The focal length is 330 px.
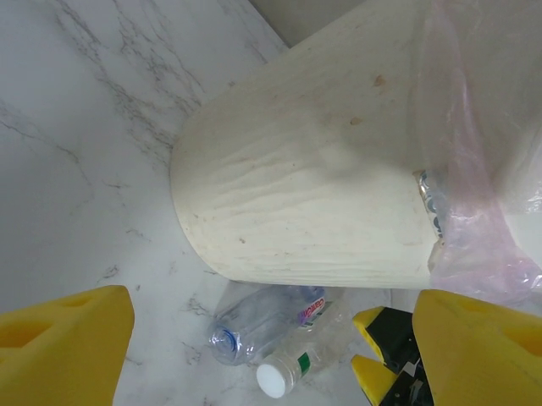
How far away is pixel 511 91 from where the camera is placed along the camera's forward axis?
0.468 ft

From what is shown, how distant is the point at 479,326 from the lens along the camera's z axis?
70 millimetres

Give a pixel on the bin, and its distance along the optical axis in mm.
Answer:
[304, 194], 224 mm

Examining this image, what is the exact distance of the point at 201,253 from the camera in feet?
1.067

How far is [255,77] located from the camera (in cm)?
28.1

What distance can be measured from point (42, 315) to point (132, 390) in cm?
22.9

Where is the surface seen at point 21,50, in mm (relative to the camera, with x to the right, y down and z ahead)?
(-181, -110, 239)

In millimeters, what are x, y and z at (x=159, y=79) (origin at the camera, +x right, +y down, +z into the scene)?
(-112, -125, 335)

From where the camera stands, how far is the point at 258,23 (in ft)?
1.659

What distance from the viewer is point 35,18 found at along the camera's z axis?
0.823 ft

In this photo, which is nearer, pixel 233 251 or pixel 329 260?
pixel 329 260

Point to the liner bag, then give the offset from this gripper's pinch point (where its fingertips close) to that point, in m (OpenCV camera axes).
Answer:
(475,227), offset (0.105, -0.016, 0.074)

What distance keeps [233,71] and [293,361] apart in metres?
0.358

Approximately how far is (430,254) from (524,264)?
0.145ft

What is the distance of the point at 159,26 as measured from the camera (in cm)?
34.7

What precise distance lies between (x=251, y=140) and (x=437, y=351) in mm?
194

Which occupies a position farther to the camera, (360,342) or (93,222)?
(360,342)

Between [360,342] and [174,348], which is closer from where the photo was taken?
[174,348]

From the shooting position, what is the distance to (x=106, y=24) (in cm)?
29.7
